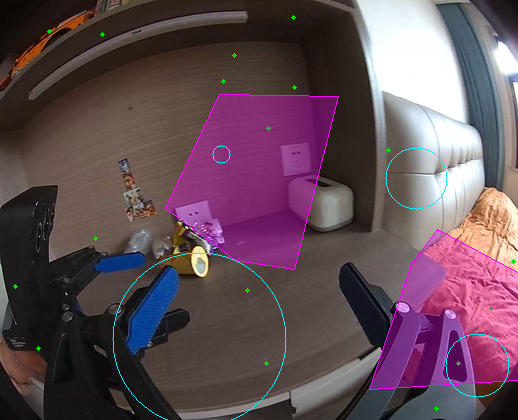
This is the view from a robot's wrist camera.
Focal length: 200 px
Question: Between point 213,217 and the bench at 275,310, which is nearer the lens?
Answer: The bench at 275,310.

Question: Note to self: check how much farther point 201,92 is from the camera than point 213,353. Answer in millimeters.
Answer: 200 millimetres.

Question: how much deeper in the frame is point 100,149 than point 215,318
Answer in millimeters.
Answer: 105 millimetres.

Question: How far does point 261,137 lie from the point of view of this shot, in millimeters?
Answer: 484 millimetres.

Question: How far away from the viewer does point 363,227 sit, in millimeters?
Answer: 421 millimetres.

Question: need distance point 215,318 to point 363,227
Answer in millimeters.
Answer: 370 millimetres.

